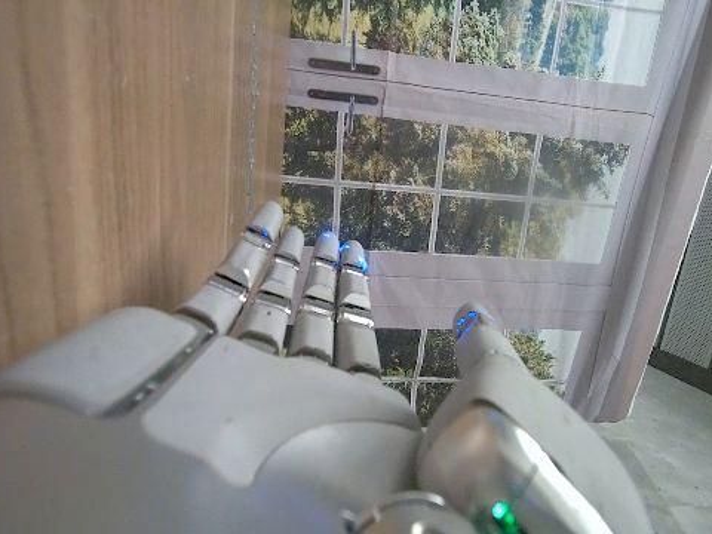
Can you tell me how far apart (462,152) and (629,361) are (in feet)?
2.00

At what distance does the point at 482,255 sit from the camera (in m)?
0.68

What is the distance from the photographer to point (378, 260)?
66.4cm

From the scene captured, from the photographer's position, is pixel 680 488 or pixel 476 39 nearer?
pixel 476 39

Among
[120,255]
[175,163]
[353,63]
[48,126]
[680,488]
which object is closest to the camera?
[48,126]

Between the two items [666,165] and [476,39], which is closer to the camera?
[476,39]

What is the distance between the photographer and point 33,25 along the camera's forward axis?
0.10m

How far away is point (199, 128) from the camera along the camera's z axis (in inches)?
8.64

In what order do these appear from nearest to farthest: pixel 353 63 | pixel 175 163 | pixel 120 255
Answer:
pixel 120 255 < pixel 175 163 < pixel 353 63

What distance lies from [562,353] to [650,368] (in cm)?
93.2

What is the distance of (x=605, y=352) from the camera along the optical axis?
0.75m

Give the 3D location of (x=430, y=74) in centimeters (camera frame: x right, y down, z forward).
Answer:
(13.8, -32.2, 61.1)

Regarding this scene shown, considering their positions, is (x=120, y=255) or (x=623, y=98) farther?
(x=623, y=98)

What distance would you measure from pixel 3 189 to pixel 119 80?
66 millimetres

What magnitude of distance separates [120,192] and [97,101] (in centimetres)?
3.2

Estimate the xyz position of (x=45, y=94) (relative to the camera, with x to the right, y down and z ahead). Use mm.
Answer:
(-91, -47, 103)

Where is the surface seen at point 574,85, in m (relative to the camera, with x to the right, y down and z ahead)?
(0.420, -0.321, 0.632)

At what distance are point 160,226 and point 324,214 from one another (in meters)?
0.47

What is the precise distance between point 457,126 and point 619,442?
2.688 feet

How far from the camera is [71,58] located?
0.11 meters

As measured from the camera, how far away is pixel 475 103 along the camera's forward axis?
62.6 centimetres

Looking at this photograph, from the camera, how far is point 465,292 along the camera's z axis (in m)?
0.70

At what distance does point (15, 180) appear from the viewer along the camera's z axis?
9.5cm
